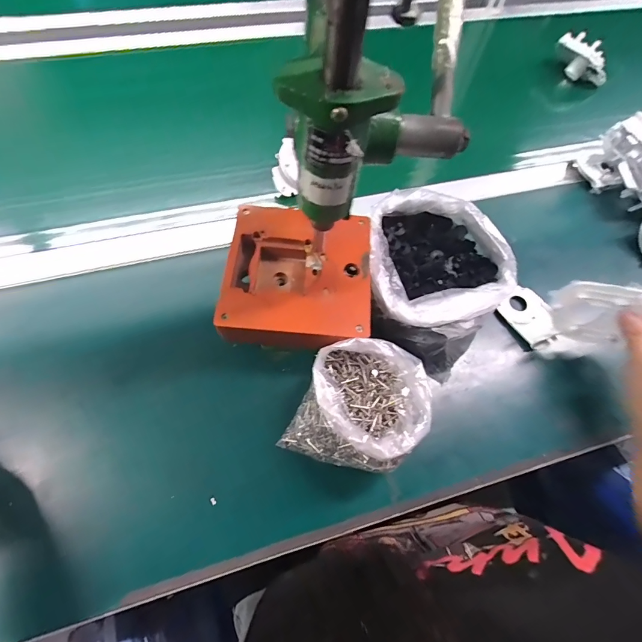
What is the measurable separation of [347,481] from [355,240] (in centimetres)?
25.3

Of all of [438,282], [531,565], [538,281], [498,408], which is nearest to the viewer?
[531,565]

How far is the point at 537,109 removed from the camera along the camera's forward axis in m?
0.750

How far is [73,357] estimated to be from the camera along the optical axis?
447 millimetres

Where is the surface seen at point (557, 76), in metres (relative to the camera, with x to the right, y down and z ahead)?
(0.438, -0.454, 0.682)

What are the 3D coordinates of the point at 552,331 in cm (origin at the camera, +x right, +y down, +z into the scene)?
(26.5, 1.2, 42.2)

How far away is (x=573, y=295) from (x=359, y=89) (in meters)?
0.334

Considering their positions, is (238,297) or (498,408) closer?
(238,297)

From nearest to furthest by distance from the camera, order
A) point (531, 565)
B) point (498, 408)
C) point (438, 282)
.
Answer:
point (531, 565), point (498, 408), point (438, 282)

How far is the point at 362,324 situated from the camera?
0.364 metres

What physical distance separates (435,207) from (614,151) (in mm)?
317

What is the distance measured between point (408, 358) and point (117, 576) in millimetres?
324

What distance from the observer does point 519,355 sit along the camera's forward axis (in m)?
0.435

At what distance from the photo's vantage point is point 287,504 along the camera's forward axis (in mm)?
361

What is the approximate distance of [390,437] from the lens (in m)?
0.318

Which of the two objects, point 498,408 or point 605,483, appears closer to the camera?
point 498,408

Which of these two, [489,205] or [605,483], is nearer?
[605,483]

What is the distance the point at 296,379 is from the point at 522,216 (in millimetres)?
513

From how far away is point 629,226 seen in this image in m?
0.507

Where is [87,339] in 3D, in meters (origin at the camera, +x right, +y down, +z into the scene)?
(-0.293, 0.023, 0.461)

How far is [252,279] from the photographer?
39.2 centimetres

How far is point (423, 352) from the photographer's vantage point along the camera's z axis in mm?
407

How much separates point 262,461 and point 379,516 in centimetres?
12.5
